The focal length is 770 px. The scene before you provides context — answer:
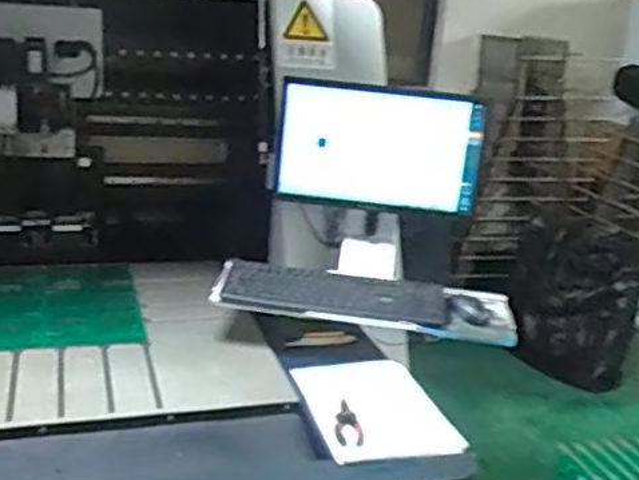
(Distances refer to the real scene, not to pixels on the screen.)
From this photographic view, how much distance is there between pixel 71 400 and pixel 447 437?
624mm

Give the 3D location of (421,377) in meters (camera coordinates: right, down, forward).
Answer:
(0.372, 0.500, 2.830)

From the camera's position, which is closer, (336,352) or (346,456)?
(346,456)

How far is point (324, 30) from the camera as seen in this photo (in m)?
1.979

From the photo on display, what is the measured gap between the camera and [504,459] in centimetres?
257.4

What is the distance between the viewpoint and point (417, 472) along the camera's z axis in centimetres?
120.7

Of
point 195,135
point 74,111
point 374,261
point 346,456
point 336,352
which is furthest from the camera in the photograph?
point 195,135

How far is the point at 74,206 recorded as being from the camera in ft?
6.747

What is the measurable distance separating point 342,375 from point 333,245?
41.9 cm

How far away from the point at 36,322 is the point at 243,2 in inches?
40.70

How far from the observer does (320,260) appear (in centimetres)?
193.1

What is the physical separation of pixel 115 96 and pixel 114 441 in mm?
1119

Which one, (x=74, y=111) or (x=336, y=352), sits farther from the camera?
(x=74, y=111)

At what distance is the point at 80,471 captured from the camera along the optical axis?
118.3 centimetres

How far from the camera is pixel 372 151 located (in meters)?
1.713

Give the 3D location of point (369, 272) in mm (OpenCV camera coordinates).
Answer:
(114, 73, 1763)

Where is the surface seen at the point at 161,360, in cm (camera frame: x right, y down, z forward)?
(-30.5, 23.2, 150.3)

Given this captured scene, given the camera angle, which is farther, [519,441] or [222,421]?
[519,441]

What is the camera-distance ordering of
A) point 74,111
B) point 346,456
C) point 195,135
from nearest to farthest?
1. point 346,456
2. point 74,111
3. point 195,135

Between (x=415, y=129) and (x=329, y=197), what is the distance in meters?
0.243

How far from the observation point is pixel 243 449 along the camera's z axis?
1270 millimetres

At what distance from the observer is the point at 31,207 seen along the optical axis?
6.615 ft

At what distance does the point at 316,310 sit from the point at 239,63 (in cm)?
95.6
